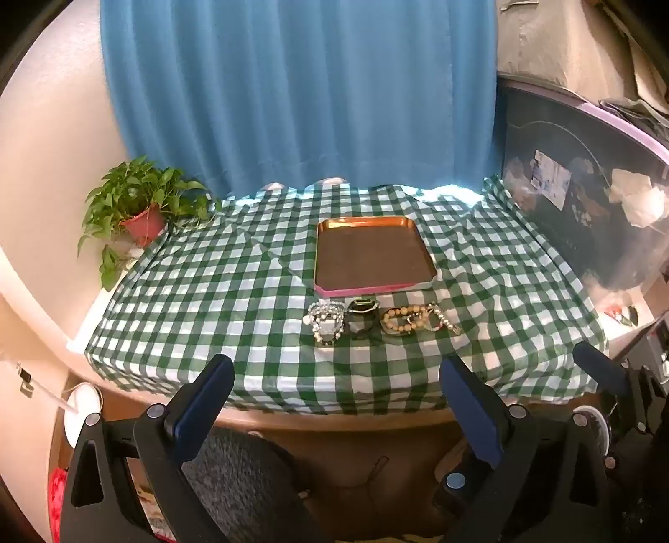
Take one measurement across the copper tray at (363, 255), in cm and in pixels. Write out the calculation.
Real size ≈ 25.9 cm
Edge pixels: (316, 259), (427, 251)
Size in the image = √((427 − 316)² + (259 − 251)²) = 111 px
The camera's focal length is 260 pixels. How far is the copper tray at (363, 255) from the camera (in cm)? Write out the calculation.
Distance = focal length × real size ÷ size in the image = 260 × 25.9 ÷ 111 = 60.7 cm
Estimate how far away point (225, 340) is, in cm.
44.3
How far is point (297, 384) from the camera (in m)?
0.38
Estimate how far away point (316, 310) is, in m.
0.47
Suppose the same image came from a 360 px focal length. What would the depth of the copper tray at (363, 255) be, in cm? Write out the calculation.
Distance = focal length × real size ÷ size in the image = 360 × 25.9 ÷ 111 = 84.0 cm
